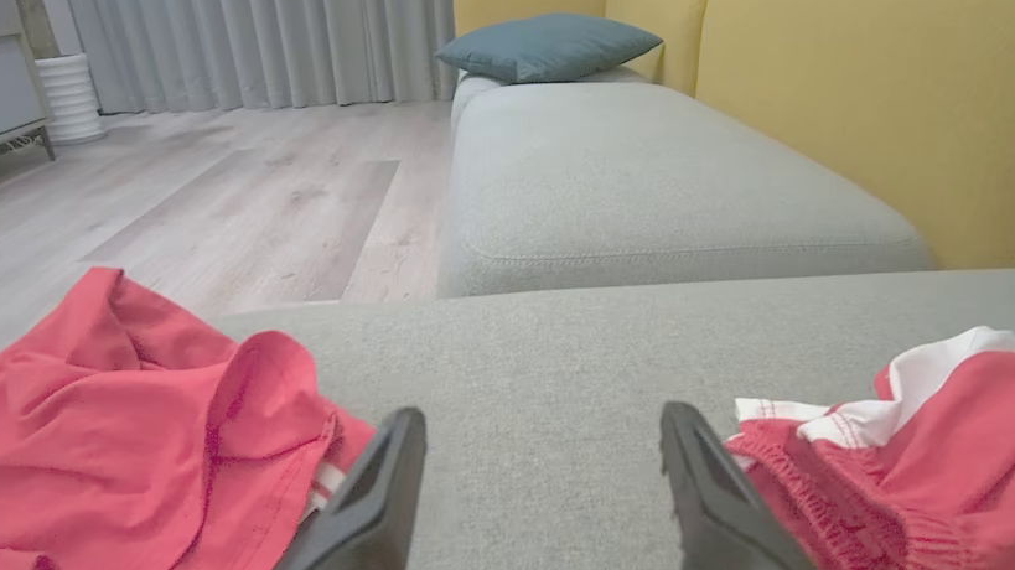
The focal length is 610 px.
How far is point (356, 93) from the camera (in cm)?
343.4
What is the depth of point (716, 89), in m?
1.402
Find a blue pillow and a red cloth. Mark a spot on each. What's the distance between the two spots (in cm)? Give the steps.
Blue pillow: at (559, 45), depth ≈ 158.1 cm
Red cloth: at (97, 497), depth ≈ 25.2 cm
Difference in the image plane ≈ 94.2 cm
Depth difference = 158.1 - 25.2 = 132.9 cm
Total distance = √(difference in the image plane² + depth difference²) = √(94.2² + 132.9²) = 162.9 cm
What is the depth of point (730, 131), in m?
0.992
